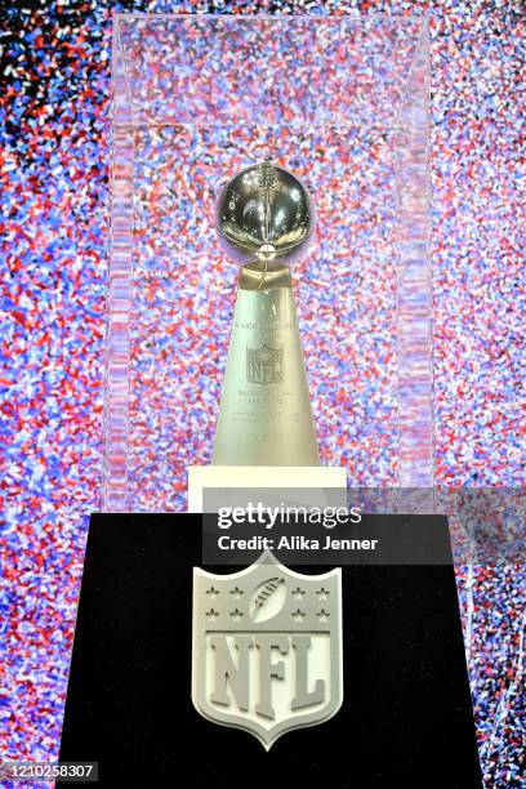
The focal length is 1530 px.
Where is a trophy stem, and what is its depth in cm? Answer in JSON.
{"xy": [264, 378], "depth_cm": 273.9}
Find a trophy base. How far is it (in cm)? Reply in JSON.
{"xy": [192, 749], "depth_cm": 232.7}
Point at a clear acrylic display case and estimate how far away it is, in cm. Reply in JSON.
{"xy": [343, 273], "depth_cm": 298.3}
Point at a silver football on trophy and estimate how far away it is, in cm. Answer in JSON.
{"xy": [264, 215], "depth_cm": 269.9}
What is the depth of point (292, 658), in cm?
241.4
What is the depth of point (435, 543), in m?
2.463
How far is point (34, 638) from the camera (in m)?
3.186
